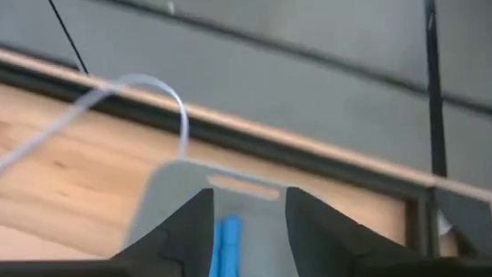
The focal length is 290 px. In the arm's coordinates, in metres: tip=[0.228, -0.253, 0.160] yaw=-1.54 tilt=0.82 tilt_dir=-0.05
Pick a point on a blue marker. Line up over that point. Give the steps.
Blue marker: pixel (224, 261)
Where the gripper would land: (219, 251)
Gap right in the picture ≈ 0.005 m
Gap up in the picture ≈ -0.008 m
Picture right, in the arm's axes = (cos(yaw), sin(yaw)) = (cos(-1.54), sin(-1.54)) = (0.031, -1.000)
Picture up, in the arm's axes = (-sin(yaw), cos(yaw)) = (1.000, 0.031)
Move = gap right × picture right + gap up × picture up = 0.005 × (0.031, -1.000) + (-0.008) × (1.000, 0.031) = (-0.008, -0.005) m
Target = tip + move = (0.228, -0.253) + (-0.008, -0.005) = (0.220, -0.258) m
Length of the move = √((-0.008)² + (-0.005)²) = 0.009 m
Lined up to begin with (within 0.02 m)? 0.009 < 0.02, so yes
